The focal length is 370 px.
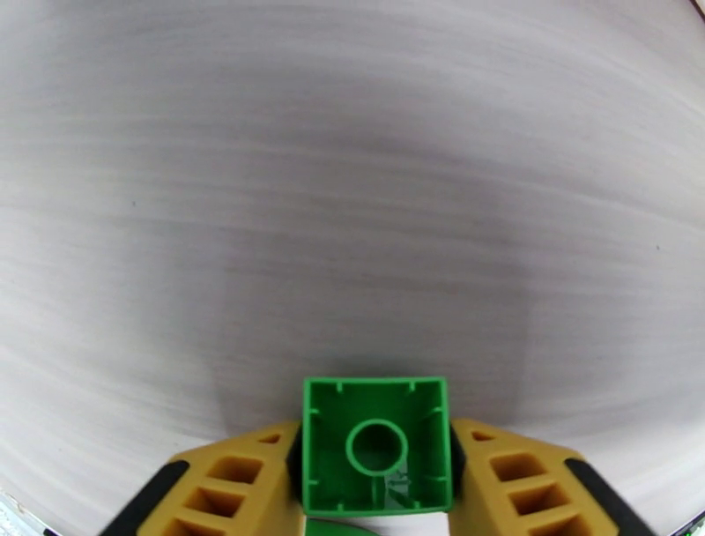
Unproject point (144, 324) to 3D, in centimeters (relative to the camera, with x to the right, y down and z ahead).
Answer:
(-5.4, 1.6, 7.8)

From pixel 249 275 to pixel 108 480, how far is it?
116 mm

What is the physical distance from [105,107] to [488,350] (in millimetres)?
108

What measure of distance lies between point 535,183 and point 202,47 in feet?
0.253

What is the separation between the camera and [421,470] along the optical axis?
0.078m

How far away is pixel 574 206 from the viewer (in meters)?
0.075

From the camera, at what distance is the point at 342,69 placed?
0.065 metres

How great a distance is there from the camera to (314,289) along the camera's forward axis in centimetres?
7.8

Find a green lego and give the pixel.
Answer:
[374, 413]

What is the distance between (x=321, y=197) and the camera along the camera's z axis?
2.85 inches

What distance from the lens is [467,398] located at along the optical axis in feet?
0.290

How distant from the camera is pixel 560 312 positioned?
0.083 meters

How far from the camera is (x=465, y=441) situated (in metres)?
0.074

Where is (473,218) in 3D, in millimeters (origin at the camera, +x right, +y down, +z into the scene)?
(23, -9, 75)

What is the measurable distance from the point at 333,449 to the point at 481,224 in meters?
0.062

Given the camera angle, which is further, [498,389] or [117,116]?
[498,389]

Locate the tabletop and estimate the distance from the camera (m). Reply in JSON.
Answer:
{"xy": [352, 176], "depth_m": 0.072}
